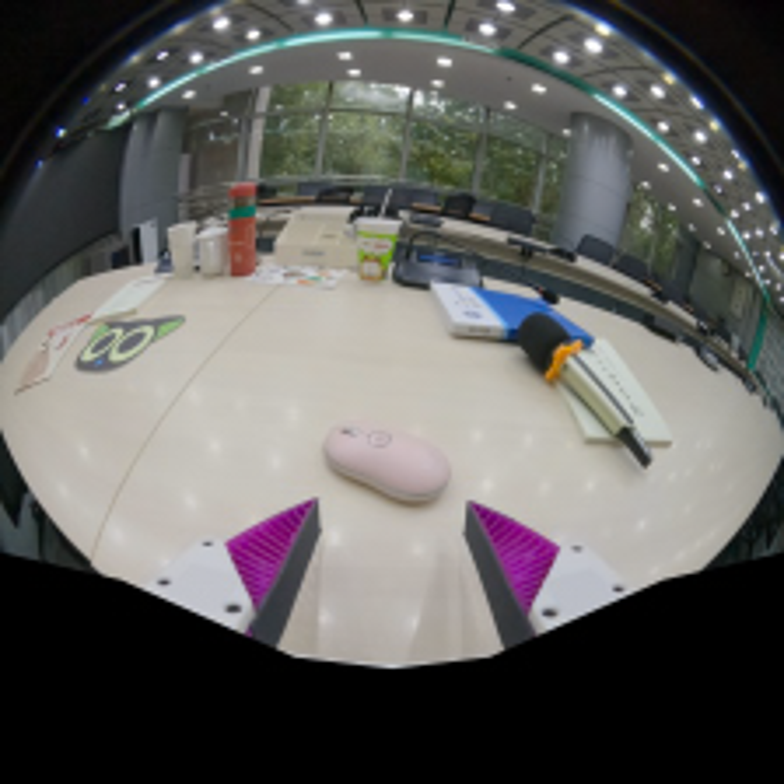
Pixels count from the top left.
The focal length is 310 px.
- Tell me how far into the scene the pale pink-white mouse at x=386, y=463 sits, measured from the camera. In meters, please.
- 0.229 meters.
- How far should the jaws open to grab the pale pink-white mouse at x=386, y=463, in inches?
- Probably around 2.0 inches.
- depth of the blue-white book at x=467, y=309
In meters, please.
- The camera is 0.497 meters from the blue-white book at x=467, y=309.
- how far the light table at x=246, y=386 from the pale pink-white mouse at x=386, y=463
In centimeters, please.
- Approximately 18.9 centimeters.
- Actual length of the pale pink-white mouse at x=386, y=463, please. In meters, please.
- About 0.104 meters, I think.
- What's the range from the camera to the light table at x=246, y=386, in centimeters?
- Looks like 31.5 centimeters.
